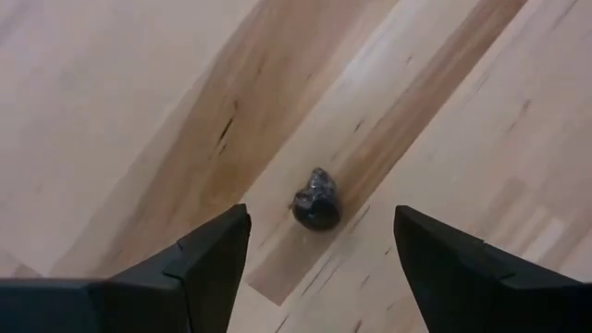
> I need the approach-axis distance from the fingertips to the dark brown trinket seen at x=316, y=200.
Estimated 1.5 cm.
